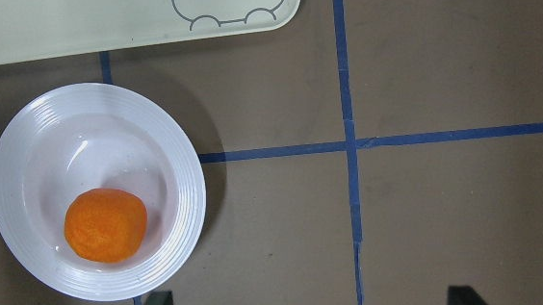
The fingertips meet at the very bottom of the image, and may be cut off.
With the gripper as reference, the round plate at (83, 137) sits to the left.
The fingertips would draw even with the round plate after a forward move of 30.6 cm.
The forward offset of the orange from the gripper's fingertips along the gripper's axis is 25.1 cm.
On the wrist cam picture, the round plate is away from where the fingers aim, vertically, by 2.4 cm up.
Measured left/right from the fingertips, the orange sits 16.8 cm left.
